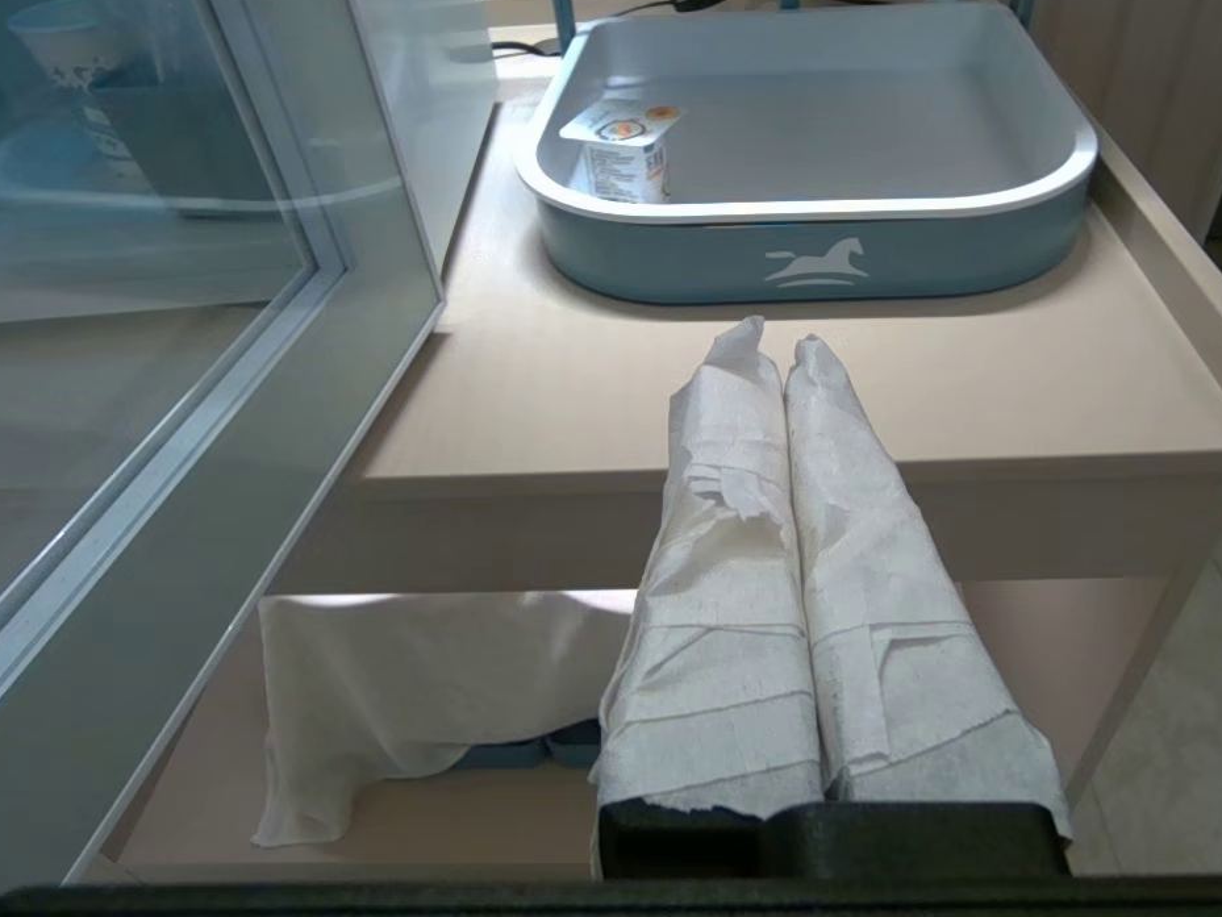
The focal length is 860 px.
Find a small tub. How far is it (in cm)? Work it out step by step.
Location: (624, 154)
Opposite edges: (576, 141), (666, 158)
Span in the image = sqrt((666 - 576)^2 + (158 - 141)^2) = 92 px
True span ≈ 5.5 cm
Distance = focal length * true span / span in the image = 860 * 5.5 / 92 = 51.4 cm
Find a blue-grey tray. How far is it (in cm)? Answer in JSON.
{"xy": [808, 251], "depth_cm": 47.0}
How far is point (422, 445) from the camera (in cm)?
42.3
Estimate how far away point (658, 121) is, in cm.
52.4
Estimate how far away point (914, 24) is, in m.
0.705
